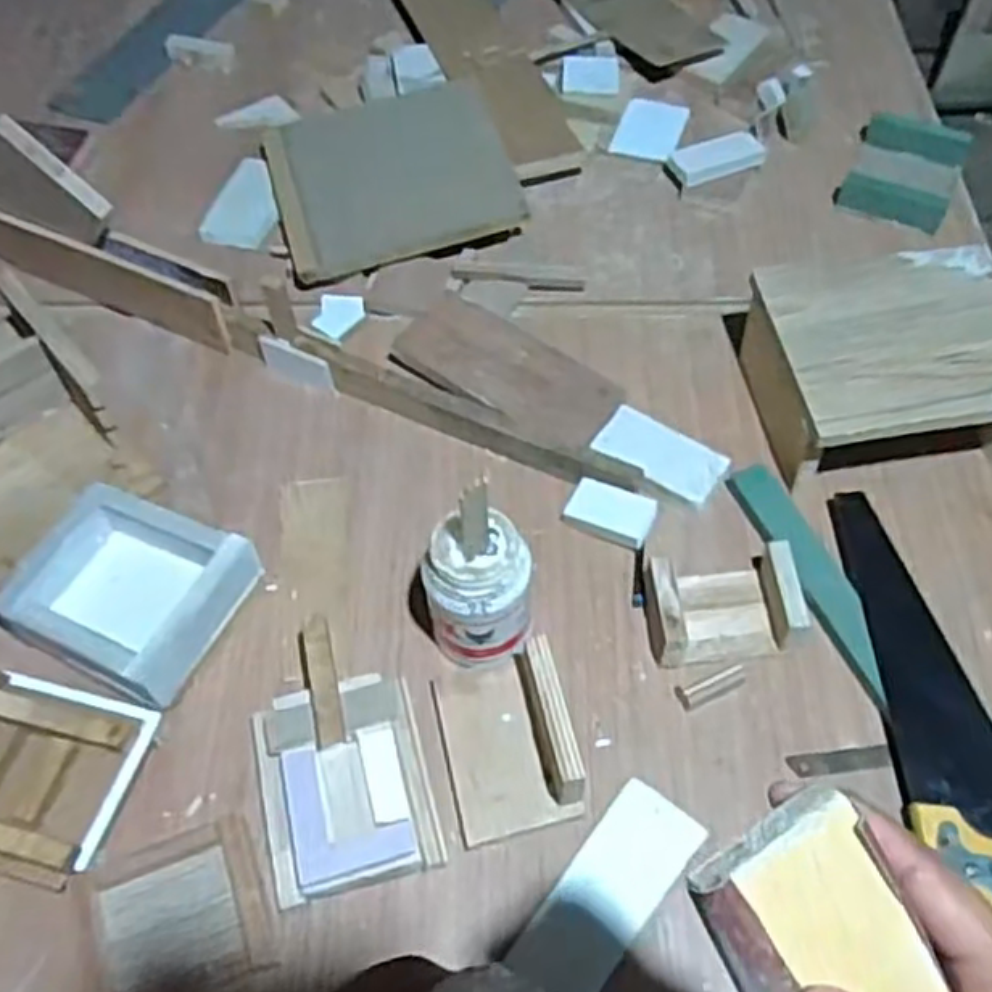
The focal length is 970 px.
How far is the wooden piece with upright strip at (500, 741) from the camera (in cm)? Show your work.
Endpoints: (483, 667), (529, 832)
Physical size ≈ 12.5 cm
Size in the image = √((529 − 483)² + (832 − 667)²) = 171 px
Depth = focal length × physical size / size in the image = 970 × 12.5 / 171 = 70.9 cm
